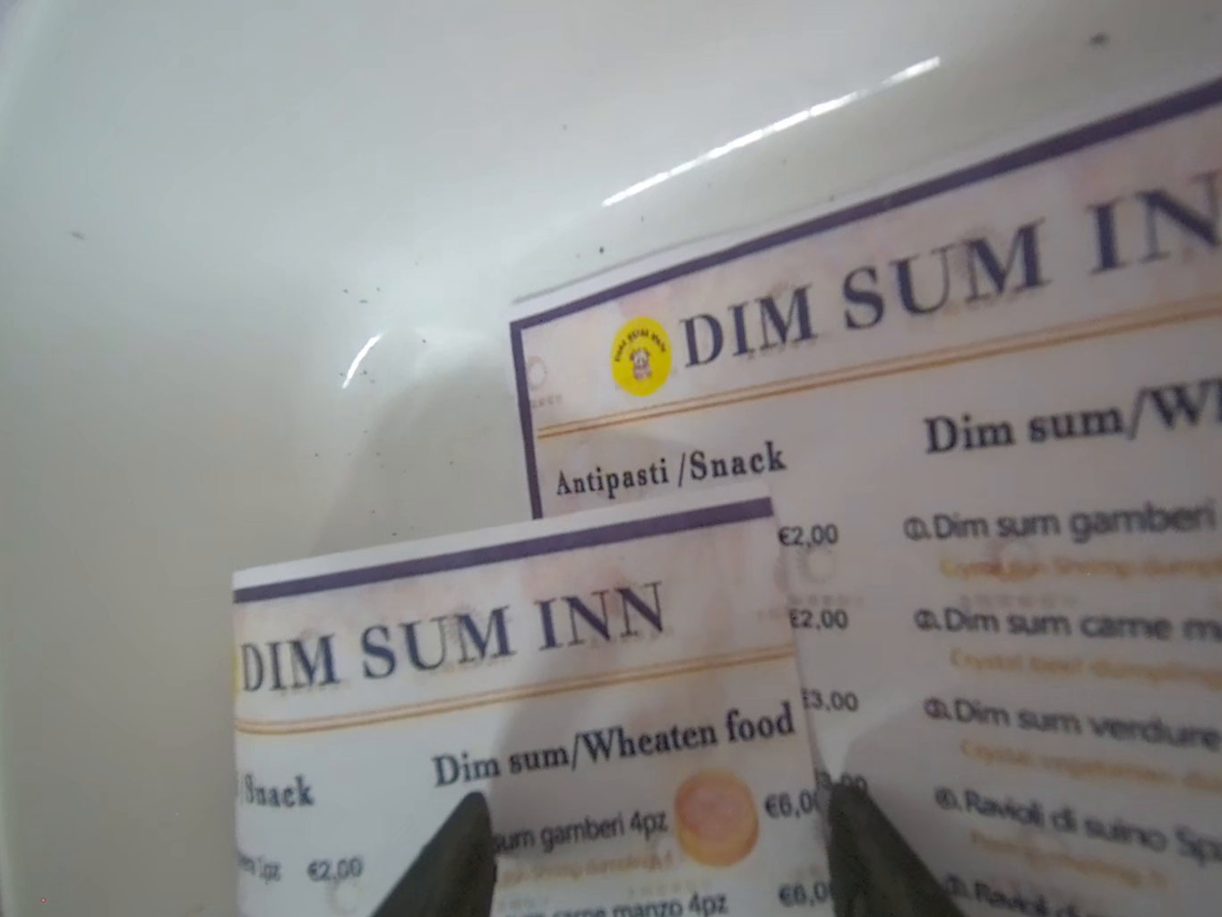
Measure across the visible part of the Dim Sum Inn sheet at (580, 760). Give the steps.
Actual size ~ 10.3 cm
Opposite edges: (238, 769), (812, 755)
Apparent size = sqrt((812 - 238)**2 + (769 - 755)**2) = 574 px
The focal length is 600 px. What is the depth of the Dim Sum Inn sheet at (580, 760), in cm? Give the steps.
Depth = focal length * actual size / apparent size = 600 * 10.3 / 574 = 10.8 cm
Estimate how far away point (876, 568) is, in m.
0.09
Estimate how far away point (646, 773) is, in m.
0.10
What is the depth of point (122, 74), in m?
0.08
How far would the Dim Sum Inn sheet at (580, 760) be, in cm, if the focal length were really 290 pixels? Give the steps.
Depth = focal length * actual size / apparent size = 290 * 10.3 / 574 = 5.2 cm
